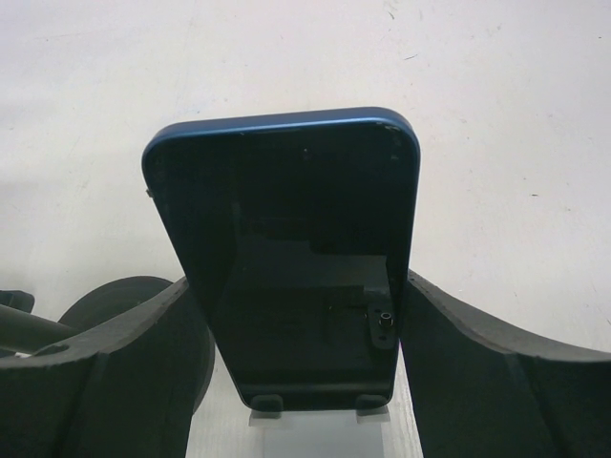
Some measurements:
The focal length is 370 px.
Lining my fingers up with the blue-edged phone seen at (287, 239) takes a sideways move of 0.004 m left.
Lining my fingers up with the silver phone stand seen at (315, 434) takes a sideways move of 0.007 m right.
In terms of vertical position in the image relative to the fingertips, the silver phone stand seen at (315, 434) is further down.
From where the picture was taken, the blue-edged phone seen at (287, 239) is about 0.112 m away.
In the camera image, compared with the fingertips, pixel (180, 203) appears higher.
